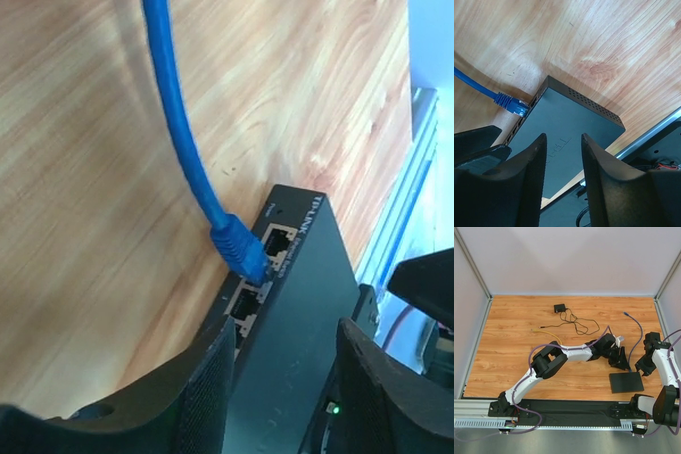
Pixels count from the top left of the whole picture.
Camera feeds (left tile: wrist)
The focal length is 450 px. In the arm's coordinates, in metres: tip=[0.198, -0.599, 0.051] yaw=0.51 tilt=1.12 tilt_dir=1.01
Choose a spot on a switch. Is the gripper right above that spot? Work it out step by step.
Switch: at (297, 375)
Going straight down, the gripper lands at: (192, 298)
Offset right in the picture ≈ 0.042 m
Offset up in the picture ≈ -0.056 m
Picture right, in the arm's axes = (cos(yaw), sin(yaw)) = (cos(0.51), sin(0.51)) = (0.873, 0.488)
Picture up, in the arm's axes = (-sin(yaw), cos(yaw)) = (-0.488, 0.873)
Move = offset right · picture right + offset up · picture up = 0.042 · (0.873, 0.488) + (-0.056) · (-0.488, 0.873) = (0.064, -0.028) m
Target = tip + move = (0.198, -0.599) + (0.064, -0.028) = (0.262, -0.627) m
Length of the move = √(0.064² + (-0.028)²) = 0.070 m
Lined up (within 0.02 m)? 0.070 ≥ 0.02, so no
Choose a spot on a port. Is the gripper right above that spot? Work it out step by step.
Port: at (246, 306)
Going straight down, the gripper lands at: (192, 298)
Offset right in the picture ≈ 0.012 m
Offset up in the picture ≈ -0.005 m
Picture right, in the arm's axes = (cos(yaw), sin(yaw)) = (cos(0.51), sin(0.51)) = (0.873, 0.488)
Picture up, in the arm's axes = (-sin(yaw), cos(yaw)) = (-0.488, 0.873)
Move = offset right · picture right + offset up · picture up = 0.012 · (0.873, 0.488) + (-0.005) · (-0.488, 0.873) = (0.013, 0.001) m
Target = tip + move = (0.198, -0.599) + (0.013, 0.001) = (0.211, -0.598) m
Length of the move = √(0.013² + 0.001²) = 0.013 m
Lined up (within 0.02 m)? 0.013 < 0.02, so yes
